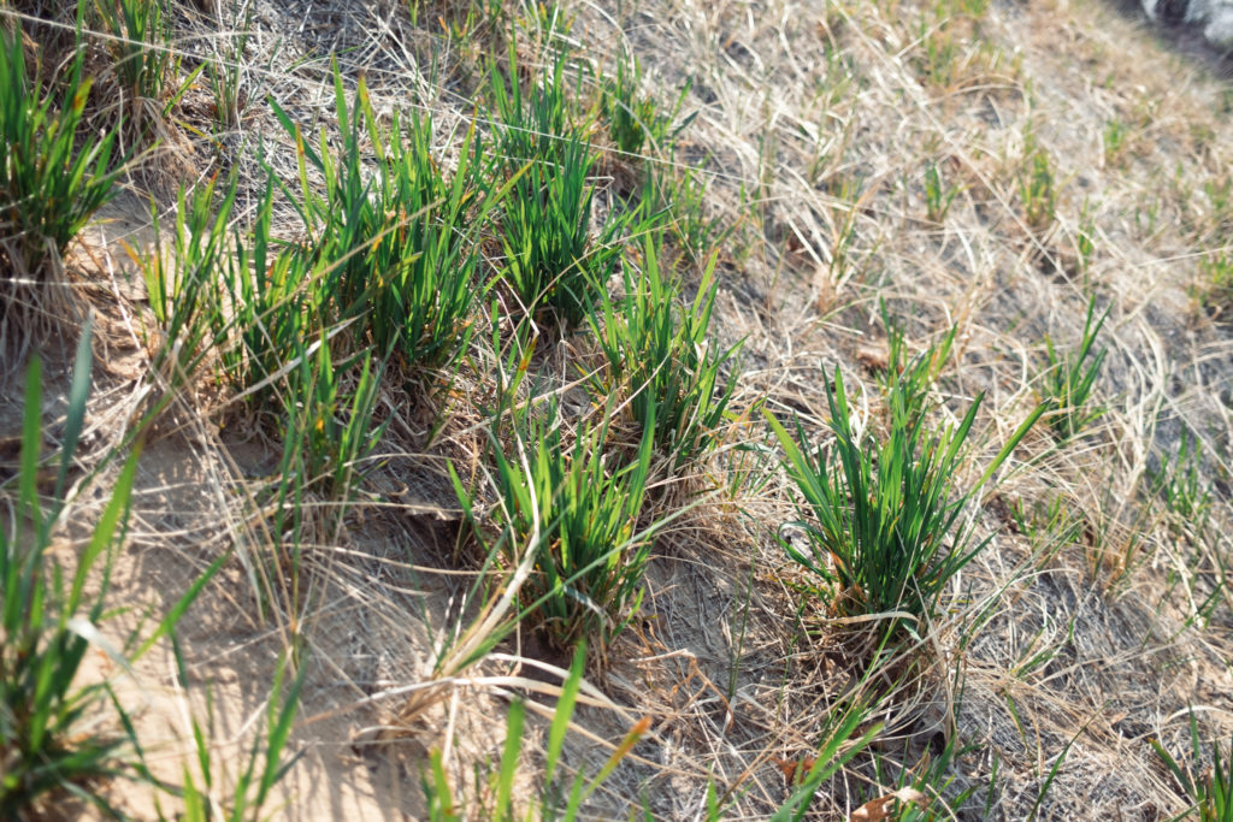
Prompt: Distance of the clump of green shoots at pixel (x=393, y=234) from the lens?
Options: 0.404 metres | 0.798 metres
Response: 0.798 metres

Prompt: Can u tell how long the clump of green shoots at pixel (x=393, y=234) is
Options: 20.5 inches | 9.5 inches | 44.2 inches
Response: 9.5 inches

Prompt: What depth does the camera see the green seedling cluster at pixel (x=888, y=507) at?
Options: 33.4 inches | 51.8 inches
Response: 33.4 inches

